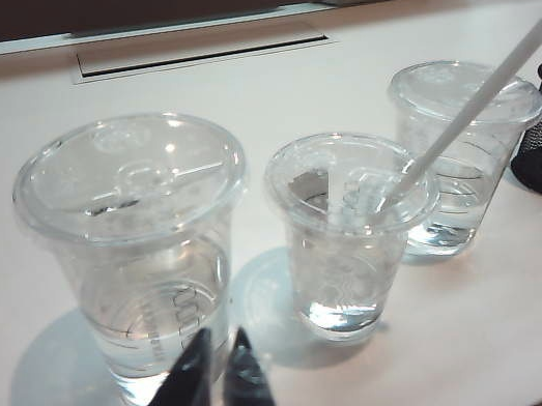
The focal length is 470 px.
**Question:** I'd like the distance from the camera to the small cup at (327,180).
(A) 26.1cm (B) 14.1cm
**Answer:** A

**Question:** With a tolerance of 5.1cm, is the gripper pointed at the small cup at (327,180)?
(A) Yes (B) No
**Answer:** B

**Question:** Give the straight-line distance between the straw at (475,106) and the tool tip.
(A) 16.9cm (B) 9.8cm
**Answer:** A

